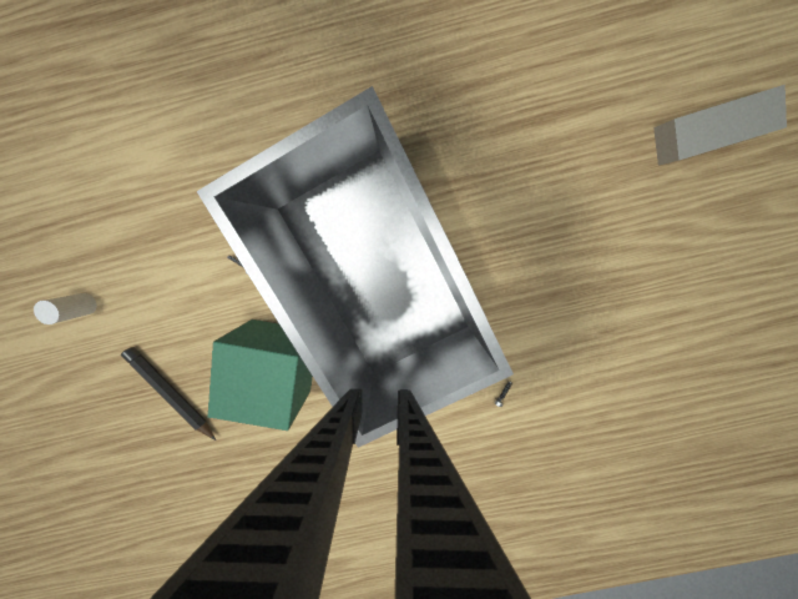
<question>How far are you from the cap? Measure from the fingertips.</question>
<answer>That's about 22.2 centimetres.</answer>
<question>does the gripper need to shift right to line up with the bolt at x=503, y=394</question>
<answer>yes</answer>
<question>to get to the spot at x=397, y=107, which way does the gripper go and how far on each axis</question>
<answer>Go 0.6 centimetres to the right, 15.2 centimetres up and 9.0 centimetres forward.</answer>
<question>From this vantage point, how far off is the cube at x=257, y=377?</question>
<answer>Roughly 18.4 centimetres.</answer>
